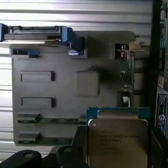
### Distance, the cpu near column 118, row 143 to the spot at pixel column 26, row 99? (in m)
approx. 0.282 m

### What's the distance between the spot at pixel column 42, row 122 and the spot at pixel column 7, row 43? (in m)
approx. 0.182 m

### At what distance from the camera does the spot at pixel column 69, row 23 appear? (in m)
approx. 0.390 m

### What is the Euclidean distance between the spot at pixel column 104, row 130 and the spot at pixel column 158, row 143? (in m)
approx. 0.036 m

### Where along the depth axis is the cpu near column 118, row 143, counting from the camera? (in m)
approx. 0.145 m

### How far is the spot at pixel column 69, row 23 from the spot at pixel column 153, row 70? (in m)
approx. 0.168 m

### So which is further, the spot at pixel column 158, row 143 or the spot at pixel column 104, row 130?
the spot at pixel column 104, row 130

